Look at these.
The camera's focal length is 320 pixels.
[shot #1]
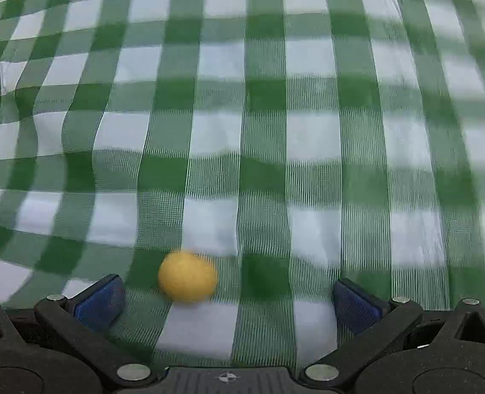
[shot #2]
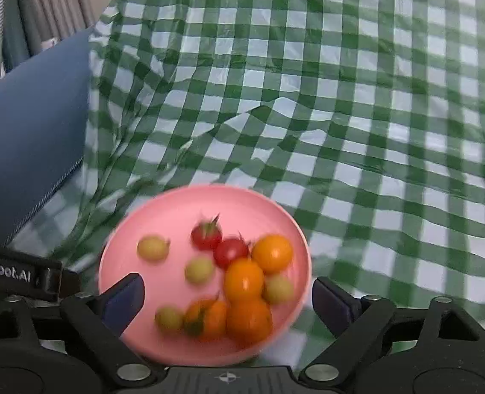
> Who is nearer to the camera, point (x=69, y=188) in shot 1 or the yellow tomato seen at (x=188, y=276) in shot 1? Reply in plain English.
The yellow tomato seen at (x=188, y=276) in shot 1 is closer.
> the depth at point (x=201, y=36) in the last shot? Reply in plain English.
Roughly 51.4 cm from the viewpoint.
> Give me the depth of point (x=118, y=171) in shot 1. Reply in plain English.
Roughly 18.6 cm.
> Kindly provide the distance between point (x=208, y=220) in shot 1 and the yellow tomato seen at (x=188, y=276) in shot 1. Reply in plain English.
My estimate is 3.9 cm.
